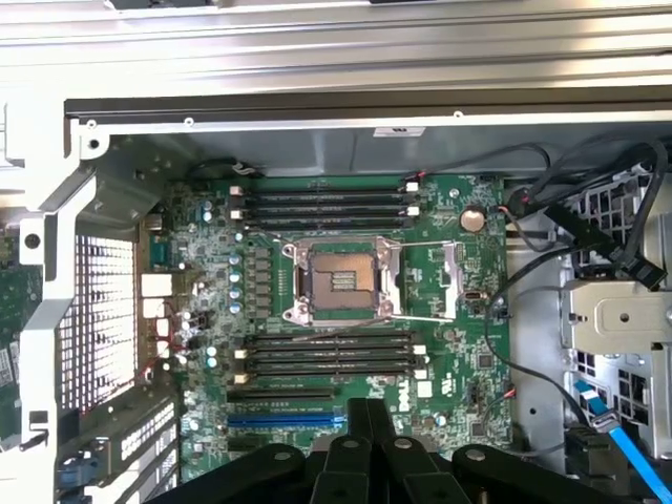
Input: Which one's nearer, the spot at pixel (504,133) or the spot at pixel (264,356)?
Output: spot at pixel (504,133)
Input: Measure the straight-line distance from the spot at pixel (329,383) to the spot at pixel (647,209). In centimetres, please. Leave out the unit.
Output: 26.5
Input: i need the depth for the spot at pixel (635,479)
In centimetres, please. Leave out the unit.
Output: 26.7
Input: What is the depth value of the spot at pixel (428,322) (centimetres)? Leave out the unit.
Output: 35.6
Input: Guess how far the spot at pixel (329,383) is from the lens. In centimetres, please. Leave out the unit.
Output: 35.4
Input: Could you check if the spot at pixel (647,209) is closer to the camera than 18 centimetres? Yes or no?
Output: no
Input: Has the spot at pixel (363,212) got more than 30 centimetres of space between it and the camera? Yes or no?
Output: yes
Input: Checking: how far is the spot at pixel (363,212) from the spot at pixel (264,356) (centimetres)? Leave out the unit.
Output: 15.0
